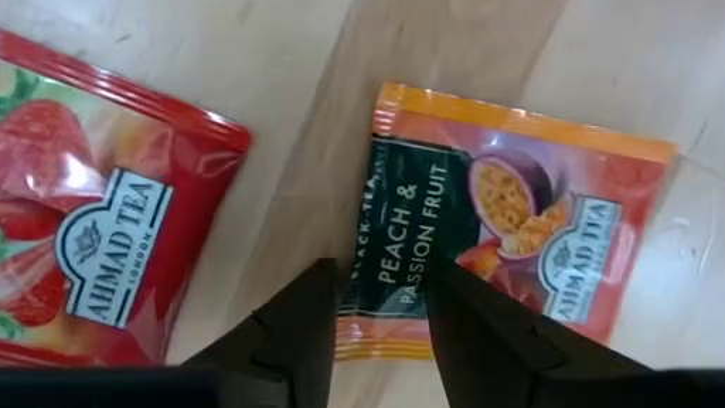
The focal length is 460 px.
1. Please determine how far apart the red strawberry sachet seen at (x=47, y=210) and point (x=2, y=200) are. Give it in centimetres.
0.8 centimeters.
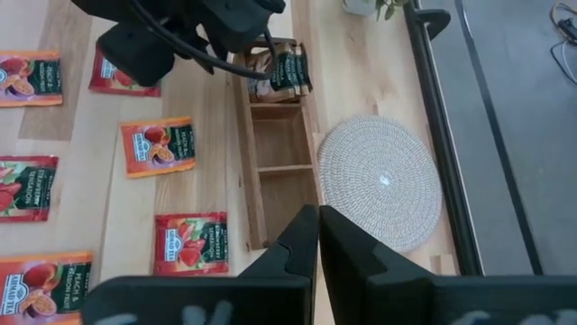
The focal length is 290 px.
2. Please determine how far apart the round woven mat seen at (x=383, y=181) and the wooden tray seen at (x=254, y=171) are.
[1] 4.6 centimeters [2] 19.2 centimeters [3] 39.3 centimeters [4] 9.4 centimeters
[2]
